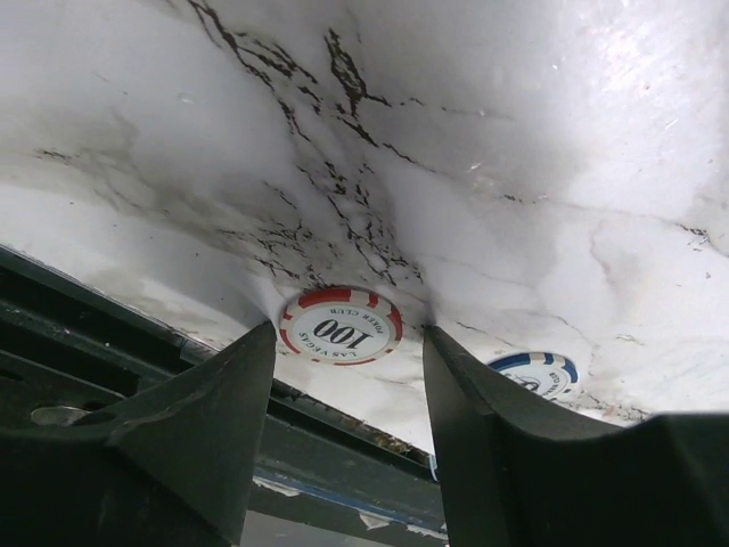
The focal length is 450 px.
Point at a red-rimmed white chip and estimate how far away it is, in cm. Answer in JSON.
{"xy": [343, 325], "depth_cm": 14.4}
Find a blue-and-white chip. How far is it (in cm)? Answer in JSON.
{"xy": [548, 375], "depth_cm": 16.8}
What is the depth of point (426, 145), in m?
0.097
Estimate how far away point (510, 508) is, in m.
0.063
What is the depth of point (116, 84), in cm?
8.6
